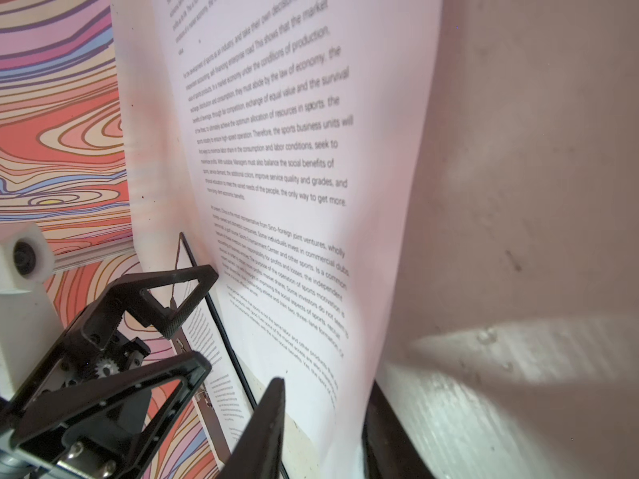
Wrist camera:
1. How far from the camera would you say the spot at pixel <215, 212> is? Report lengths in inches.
8.0
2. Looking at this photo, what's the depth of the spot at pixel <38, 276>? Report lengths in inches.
6.4
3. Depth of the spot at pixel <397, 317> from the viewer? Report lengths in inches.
3.7
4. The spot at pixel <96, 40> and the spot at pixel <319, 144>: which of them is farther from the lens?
spot at pixel <96, 40>
